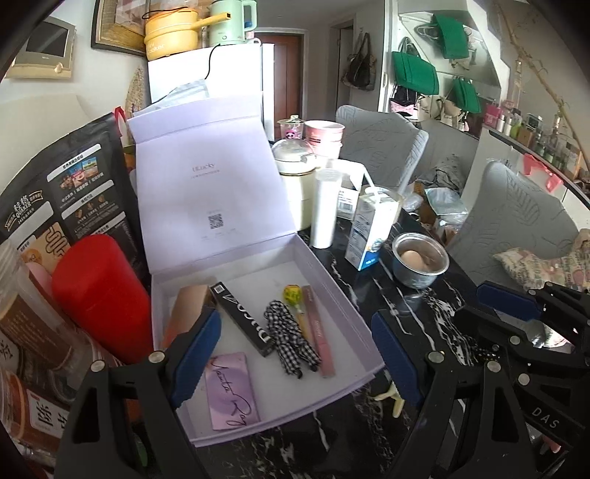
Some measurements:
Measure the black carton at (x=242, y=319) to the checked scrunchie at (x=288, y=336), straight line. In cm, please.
It's about 5.9 centimetres.
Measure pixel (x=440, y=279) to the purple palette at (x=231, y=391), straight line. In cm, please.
It's about 37.5 centimetres.
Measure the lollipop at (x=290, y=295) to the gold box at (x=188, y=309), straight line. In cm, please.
It's about 13.2 centimetres.
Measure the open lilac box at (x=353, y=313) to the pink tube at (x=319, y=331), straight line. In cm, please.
It's about 5.1 centimetres.
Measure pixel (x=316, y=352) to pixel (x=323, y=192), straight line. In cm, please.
It's about 22.3 centimetres.
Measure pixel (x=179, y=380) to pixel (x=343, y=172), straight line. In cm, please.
It's about 44.2 centimetres.
